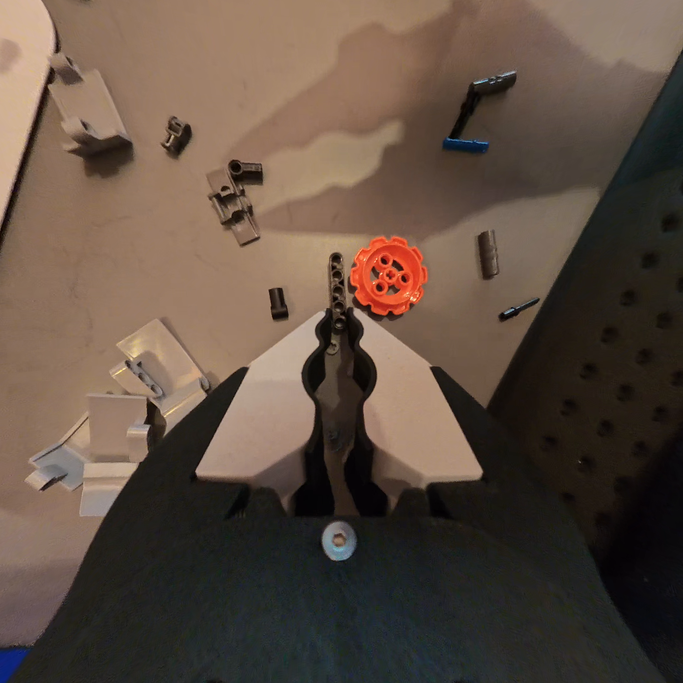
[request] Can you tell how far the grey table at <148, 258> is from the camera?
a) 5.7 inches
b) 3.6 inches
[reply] a
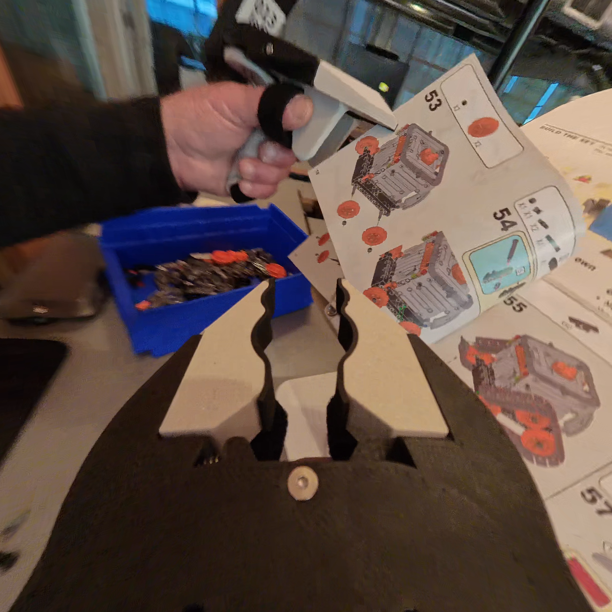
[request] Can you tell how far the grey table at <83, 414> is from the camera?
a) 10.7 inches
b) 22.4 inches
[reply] a
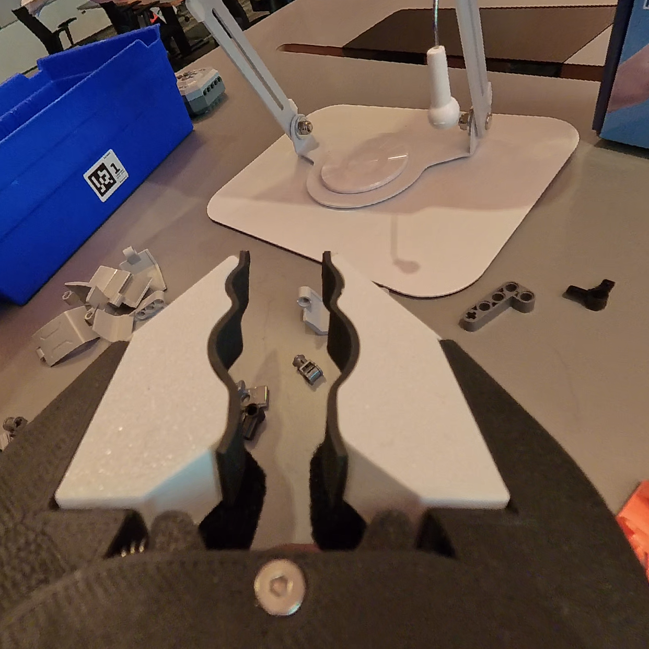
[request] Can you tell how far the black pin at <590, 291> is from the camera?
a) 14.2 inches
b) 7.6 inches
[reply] b
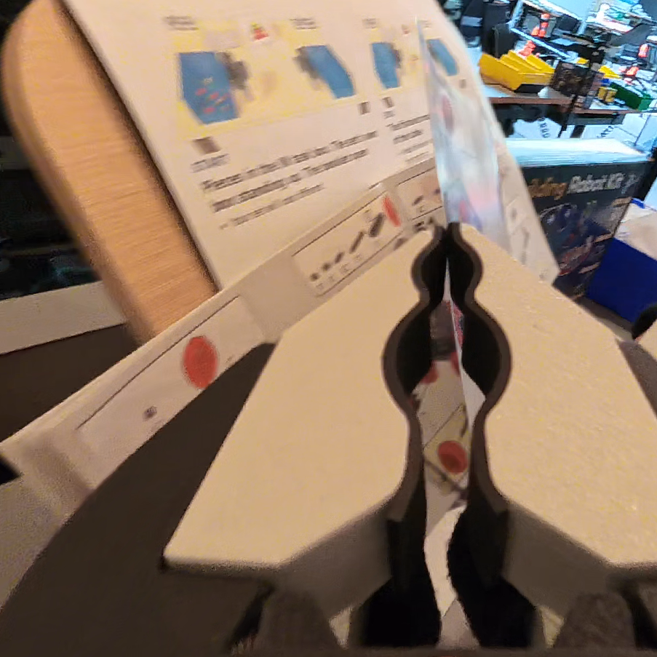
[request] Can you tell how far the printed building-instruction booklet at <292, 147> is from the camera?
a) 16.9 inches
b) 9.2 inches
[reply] b
